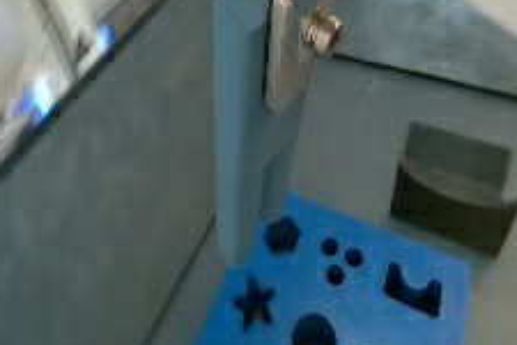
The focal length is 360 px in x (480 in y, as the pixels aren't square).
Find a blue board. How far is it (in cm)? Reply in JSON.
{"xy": [332, 320], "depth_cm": 35.1}
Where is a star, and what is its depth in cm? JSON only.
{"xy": [253, 304], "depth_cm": 37.4}
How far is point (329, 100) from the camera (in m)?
0.602
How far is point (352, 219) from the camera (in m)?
0.410
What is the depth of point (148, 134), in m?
0.468
